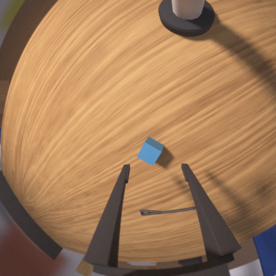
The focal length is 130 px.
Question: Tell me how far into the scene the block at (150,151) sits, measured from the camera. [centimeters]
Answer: 19.3

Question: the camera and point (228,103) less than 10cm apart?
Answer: No.

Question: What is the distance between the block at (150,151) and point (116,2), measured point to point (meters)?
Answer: 0.297

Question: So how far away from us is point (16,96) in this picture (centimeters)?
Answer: 32.2

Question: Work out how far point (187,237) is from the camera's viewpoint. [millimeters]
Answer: 275

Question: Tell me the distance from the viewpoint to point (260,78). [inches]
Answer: 5.1

